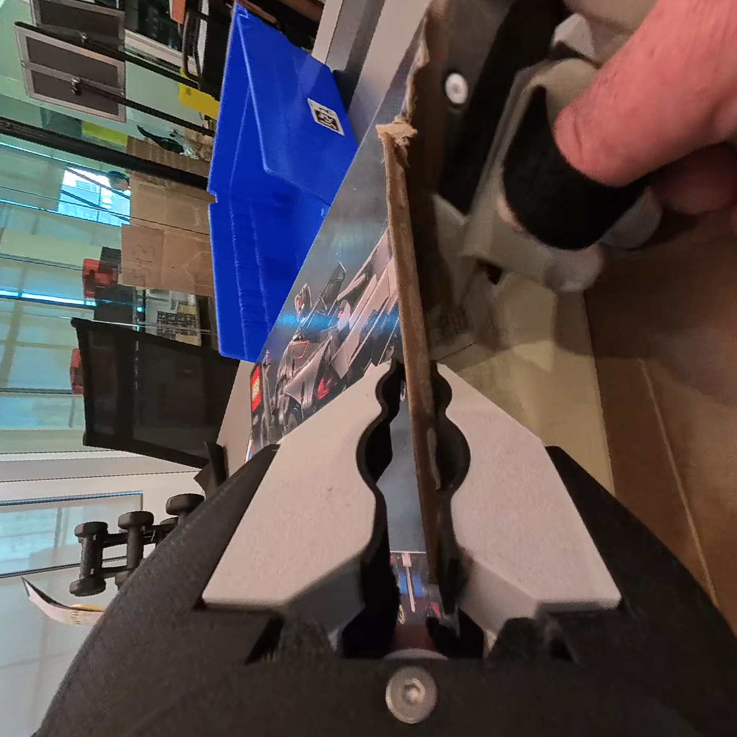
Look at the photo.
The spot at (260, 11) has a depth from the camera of 187.2 cm.
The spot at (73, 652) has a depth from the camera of 381.7 cm.
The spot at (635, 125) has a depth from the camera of 7.9 cm.
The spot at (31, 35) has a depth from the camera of 171.2 cm.
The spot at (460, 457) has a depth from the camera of 9.1 cm.
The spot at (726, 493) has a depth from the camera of 12.7 cm.
